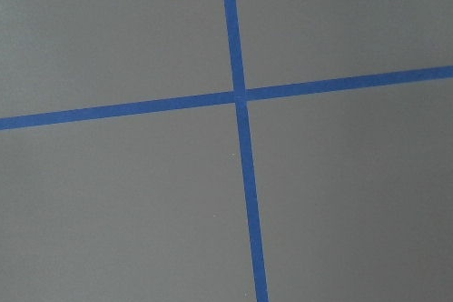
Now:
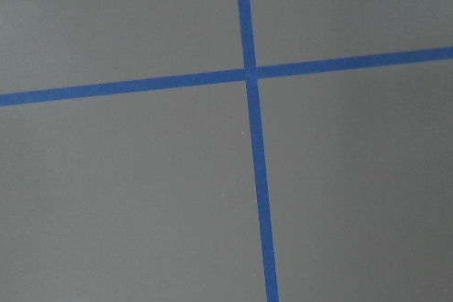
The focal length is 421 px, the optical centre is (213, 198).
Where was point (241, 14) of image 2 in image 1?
[229, 37]
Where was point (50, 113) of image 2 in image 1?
[44, 136]
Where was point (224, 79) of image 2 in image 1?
[214, 102]
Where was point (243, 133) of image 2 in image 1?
[233, 154]
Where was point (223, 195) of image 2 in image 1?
[215, 214]
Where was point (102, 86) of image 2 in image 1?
[94, 110]
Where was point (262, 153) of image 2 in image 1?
[252, 173]
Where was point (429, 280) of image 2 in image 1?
[418, 296]
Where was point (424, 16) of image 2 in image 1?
[409, 38]
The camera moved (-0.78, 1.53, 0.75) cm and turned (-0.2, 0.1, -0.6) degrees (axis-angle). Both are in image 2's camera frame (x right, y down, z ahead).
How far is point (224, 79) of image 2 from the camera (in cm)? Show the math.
In image 1: (214, 102)
Lens distortion: small
With the camera's turn undone = (214, 102) rotated by (0.2, -0.1, 0.6) degrees = (214, 100)
Shift in y = 100 - 79 = 21 px
Pixels from centre = 100 - 198 = -98 px
Depth = (focal length * move down - pixels from centre * move ahead) / shift = (421 * 1.53 - (-98) * 0.75) / 21 = (644.13 - (-73.5)) / 21 = 717.63 / 21 = 34.2 cm
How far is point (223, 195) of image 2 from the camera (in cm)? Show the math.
In image 1: (215, 214)
Lens distortion: small
With the camera's turn undone = (215, 214) rotated by (0.2, -0.1, 0.6) degrees = (214, 213)
Shift in y = 213 - 195 = 18 px
Pixels from centre = 213 - 198 = 15 px
Depth = (focal length * move down - pixels from centre * move ahead) / shift = (421 * 1.53 - 15 * 0.75) / 18 = (644.13 - 11.25) / 18 = 632.88 / 18 = 35.2 cm
